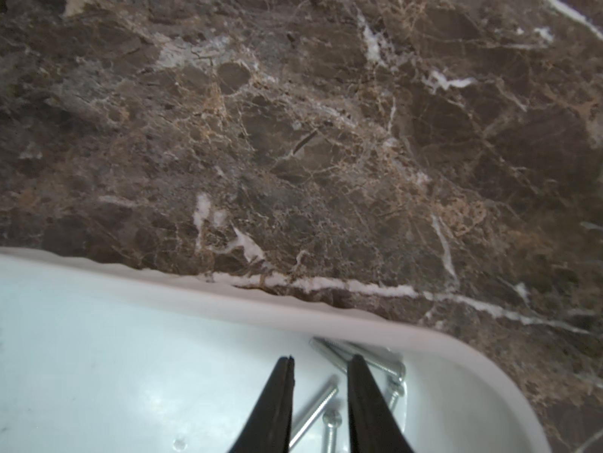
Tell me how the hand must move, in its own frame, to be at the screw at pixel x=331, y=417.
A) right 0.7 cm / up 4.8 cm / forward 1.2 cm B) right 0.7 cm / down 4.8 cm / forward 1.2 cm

B) right 0.7 cm / down 4.8 cm / forward 1.2 cm

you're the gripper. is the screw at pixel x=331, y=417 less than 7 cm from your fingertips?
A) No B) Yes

B) Yes

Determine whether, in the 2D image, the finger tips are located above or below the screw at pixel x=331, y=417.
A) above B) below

A) above

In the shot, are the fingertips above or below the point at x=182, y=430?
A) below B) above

B) above

